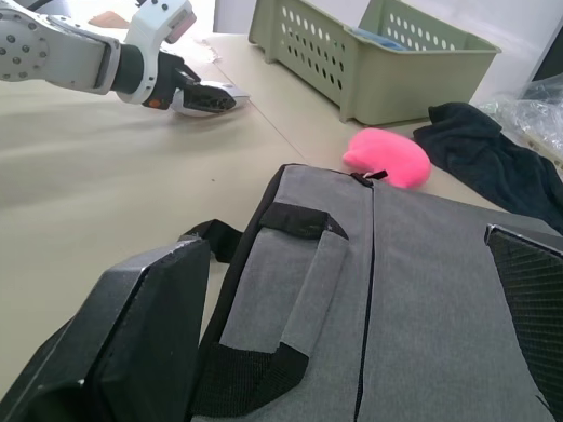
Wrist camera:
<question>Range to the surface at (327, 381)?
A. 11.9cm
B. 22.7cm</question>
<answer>B</answer>
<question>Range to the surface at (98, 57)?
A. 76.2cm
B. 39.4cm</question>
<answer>B</answer>
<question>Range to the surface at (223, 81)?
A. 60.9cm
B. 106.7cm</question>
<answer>A</answer>
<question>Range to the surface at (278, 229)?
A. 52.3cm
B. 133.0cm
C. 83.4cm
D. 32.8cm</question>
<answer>D</answer>
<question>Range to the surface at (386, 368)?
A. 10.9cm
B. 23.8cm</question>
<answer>B</answer>
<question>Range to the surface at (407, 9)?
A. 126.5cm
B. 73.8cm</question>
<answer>B</answer>
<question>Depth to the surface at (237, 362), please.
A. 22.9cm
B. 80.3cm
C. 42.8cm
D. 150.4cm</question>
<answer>A</answer>
